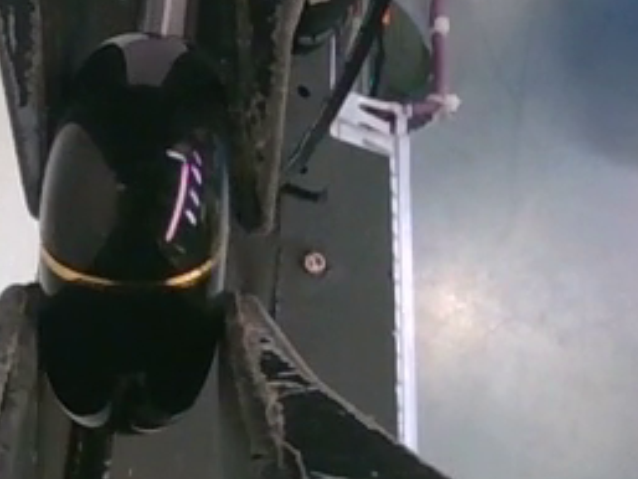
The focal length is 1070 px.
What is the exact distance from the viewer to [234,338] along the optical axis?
0.418 feet

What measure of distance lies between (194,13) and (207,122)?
1.103 feet

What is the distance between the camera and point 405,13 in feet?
1.782

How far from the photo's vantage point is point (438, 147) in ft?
1.704

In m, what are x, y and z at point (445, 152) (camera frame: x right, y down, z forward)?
(0.058, -0.042, 0.520)

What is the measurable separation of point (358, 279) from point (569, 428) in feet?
0.390

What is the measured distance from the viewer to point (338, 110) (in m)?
0.484

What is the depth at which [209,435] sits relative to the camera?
375mm

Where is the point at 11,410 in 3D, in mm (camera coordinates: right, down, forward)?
(-32, 18, 107)

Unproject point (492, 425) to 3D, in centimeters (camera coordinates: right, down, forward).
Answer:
(6.9, 7.6, 45.9)

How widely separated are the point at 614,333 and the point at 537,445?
0.090 metres

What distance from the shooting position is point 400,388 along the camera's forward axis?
0.433 m

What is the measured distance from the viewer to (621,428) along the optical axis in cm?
50.5

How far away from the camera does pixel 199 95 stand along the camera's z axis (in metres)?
0.136

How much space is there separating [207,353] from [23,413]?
25mm

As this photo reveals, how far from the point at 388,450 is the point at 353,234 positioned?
1.186ft

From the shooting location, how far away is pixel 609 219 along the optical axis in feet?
1.879

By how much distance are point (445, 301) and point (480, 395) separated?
1.66 inches
